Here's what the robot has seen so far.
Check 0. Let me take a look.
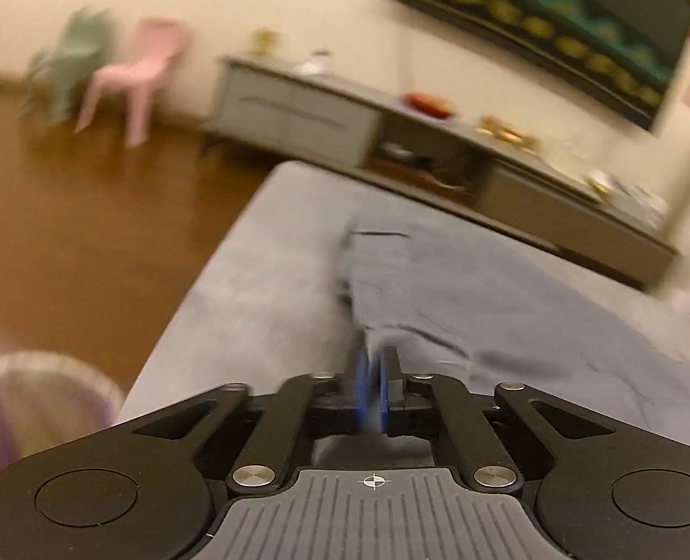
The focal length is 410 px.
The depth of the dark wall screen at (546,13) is 4.4 feet.
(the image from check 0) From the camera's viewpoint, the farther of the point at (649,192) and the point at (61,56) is the point at (649,192).
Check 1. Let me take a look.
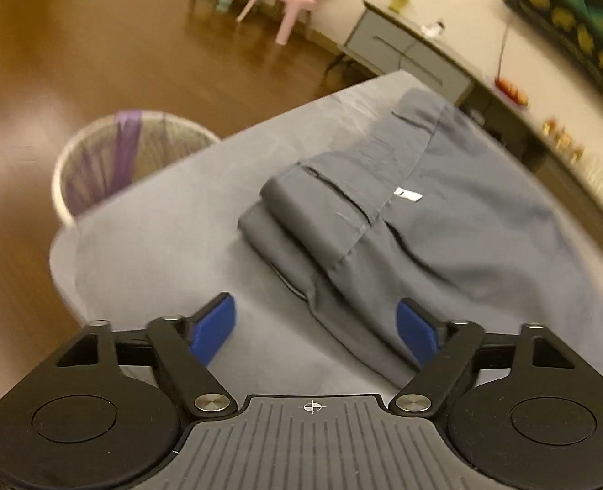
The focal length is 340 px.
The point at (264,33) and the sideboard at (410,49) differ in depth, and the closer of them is the sideboard at (410,49).
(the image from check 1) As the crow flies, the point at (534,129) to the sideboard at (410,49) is 2.4 feet.
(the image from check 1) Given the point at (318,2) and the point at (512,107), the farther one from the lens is the point at (318,2).
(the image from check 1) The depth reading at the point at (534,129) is 4.4 feet.
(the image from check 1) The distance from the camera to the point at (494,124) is 5.2 feet.
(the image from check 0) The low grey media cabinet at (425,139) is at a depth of 5.7 feet.
